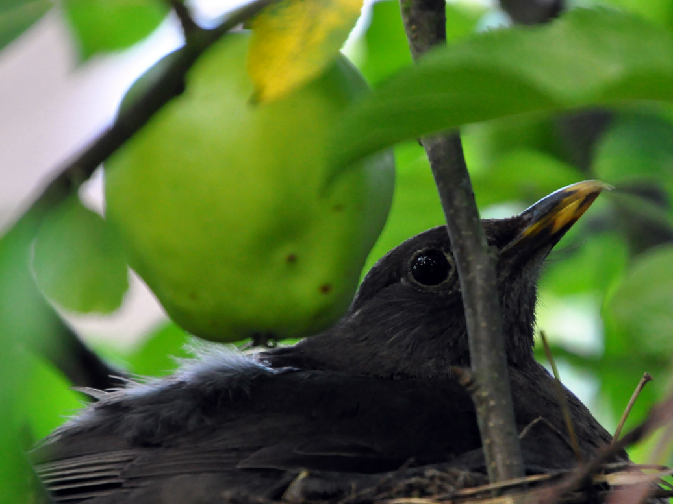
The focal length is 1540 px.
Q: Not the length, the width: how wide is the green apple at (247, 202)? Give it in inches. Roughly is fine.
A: 3 in
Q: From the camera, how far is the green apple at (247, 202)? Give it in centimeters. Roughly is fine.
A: 35 cm
